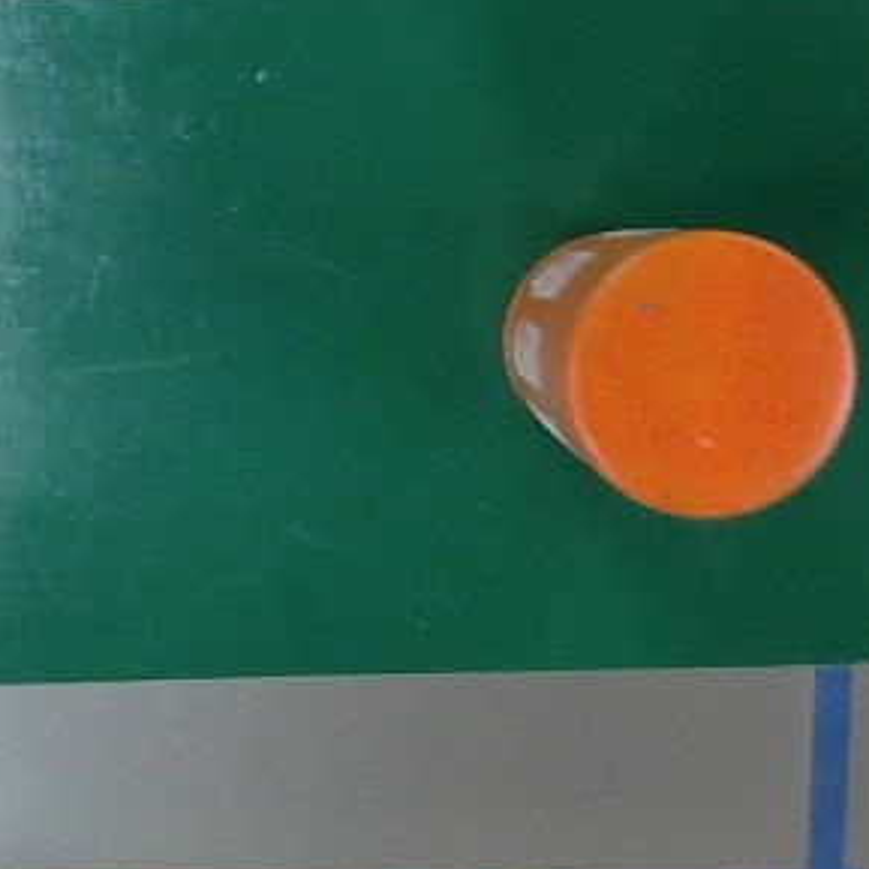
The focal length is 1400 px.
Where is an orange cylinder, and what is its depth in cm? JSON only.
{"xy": [684, 371], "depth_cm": 21.7}
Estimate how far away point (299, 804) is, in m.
0.39
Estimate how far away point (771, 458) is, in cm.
21.7
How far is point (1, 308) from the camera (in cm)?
30.2
